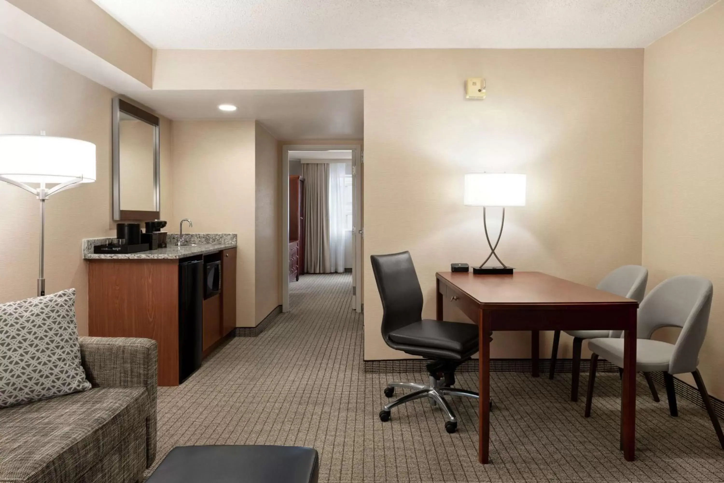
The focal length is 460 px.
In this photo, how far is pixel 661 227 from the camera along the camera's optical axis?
3.12 m

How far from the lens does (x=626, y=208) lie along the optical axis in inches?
132

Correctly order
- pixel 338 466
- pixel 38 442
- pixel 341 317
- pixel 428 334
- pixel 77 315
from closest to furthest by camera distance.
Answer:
pixel 38 442 < pixel 338 466 < pixel 428 334 < pixel 77 315 < pixel 341 317

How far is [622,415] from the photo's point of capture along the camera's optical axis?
6.97 feet

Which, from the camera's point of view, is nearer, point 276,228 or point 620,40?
point 620,40

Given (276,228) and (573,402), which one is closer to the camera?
(573,402)

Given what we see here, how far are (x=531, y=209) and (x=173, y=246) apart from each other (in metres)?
3.12

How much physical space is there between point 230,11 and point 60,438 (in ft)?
7.83

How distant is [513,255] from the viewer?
340 cm

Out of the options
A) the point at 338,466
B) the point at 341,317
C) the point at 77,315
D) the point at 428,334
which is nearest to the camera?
the point at 338,466

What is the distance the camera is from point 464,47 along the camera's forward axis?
10.9 feet

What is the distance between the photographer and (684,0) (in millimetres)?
2594

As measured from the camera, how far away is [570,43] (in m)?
3.24

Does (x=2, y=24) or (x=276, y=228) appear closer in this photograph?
(x=2, y=24)

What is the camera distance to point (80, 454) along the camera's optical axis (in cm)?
146

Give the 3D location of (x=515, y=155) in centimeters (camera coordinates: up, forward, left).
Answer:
(62, 336, -111)

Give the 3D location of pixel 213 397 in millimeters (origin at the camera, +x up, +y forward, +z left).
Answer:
(-984, 2912, 931)

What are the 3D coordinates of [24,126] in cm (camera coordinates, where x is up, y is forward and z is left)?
(65, 261, 190)

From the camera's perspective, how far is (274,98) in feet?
11.8

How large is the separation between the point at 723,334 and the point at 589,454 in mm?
1185

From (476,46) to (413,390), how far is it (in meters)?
2.44

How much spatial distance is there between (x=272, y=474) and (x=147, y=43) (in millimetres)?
3111

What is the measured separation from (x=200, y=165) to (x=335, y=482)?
334cm
